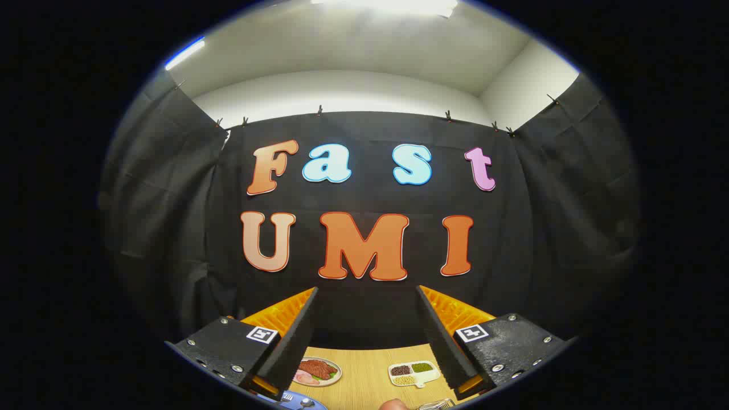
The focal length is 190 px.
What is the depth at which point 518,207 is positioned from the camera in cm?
75.8

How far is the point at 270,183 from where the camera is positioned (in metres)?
0.787

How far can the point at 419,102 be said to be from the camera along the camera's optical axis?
4.932 feet

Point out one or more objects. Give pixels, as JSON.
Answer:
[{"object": "fork", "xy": [286, 396]}, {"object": "wire holder", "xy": [435, 405]}]

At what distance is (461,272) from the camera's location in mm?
705

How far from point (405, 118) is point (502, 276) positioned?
106.0cm

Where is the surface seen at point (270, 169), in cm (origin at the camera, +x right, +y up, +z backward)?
(-48.2, 24.2, -80.3)

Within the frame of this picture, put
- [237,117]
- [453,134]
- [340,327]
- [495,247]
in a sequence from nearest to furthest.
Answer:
[340,327] < [495,247] < [453,134] < [237,117]

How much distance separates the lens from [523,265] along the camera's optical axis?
2.297 ft

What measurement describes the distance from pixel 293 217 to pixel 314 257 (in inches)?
8.47

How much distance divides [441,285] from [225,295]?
1.085 m

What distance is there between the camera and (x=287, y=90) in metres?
1.410

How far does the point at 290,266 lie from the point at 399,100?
5.913 feet

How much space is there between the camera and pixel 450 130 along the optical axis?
2.786ft

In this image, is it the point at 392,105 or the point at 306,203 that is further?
the point at 392,105

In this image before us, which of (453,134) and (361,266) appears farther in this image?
(453,134)

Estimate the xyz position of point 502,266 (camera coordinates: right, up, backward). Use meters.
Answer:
(0.648, -0.304, -0.706)

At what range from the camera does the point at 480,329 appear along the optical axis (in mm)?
62
